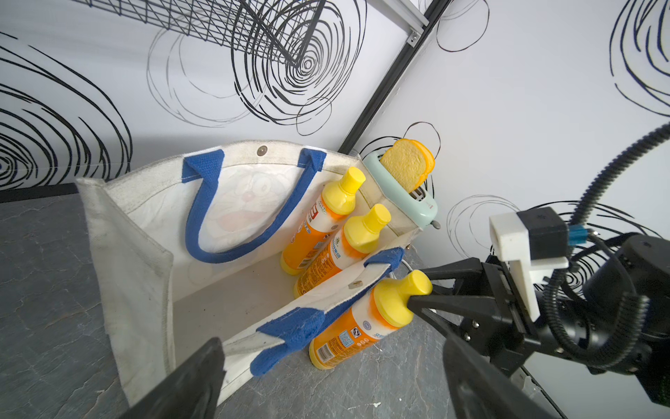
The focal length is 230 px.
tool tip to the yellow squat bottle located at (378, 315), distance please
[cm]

19.0

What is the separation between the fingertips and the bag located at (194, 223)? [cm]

21.1

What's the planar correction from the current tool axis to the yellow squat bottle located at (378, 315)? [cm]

5.2 right / 13.1 down

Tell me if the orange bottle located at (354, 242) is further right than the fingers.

yep

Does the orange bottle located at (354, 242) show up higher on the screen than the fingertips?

yep

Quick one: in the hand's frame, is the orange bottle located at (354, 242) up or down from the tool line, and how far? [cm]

8.4 down

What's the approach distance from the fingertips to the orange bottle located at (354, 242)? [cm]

19.6

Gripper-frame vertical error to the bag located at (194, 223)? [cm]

3.2 down

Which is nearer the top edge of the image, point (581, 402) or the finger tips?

the finger tips

